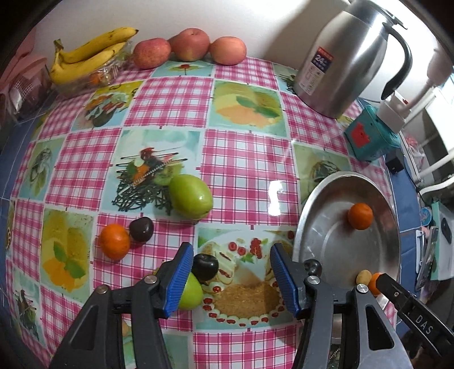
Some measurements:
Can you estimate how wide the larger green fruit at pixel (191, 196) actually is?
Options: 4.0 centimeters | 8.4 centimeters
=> 4.0 centimeters
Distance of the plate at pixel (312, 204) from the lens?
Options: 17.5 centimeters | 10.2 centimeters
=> 17.5 centimeters
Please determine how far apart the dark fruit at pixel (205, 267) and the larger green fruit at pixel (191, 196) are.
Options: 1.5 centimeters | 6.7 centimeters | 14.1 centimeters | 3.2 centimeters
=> 6.7 centimeters
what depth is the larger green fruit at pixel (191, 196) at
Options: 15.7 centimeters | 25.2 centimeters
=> 15.7 centimeters
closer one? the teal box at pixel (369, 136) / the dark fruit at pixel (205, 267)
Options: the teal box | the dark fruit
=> the dark fruit
